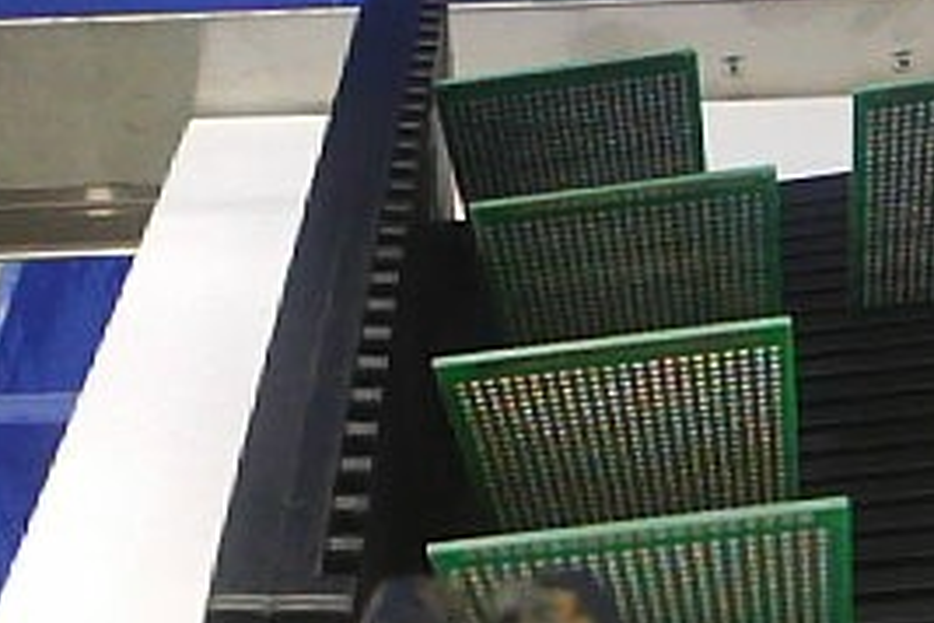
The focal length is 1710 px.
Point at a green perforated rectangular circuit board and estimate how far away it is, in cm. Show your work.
Pixel: (634, 425)
Opposite edges: (458, 447), (795, 407)
Span in the image = √((795 - 458)² + (447 - 407)²) = 339 px
True span ≈ 6.0 cm
Distance from the camera = focal length × true span / span in the image = 1710 × 6.0 / 339 = 30.3 cm
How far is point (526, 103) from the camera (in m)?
0.390
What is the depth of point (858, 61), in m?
0.581
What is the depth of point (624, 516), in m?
0.318
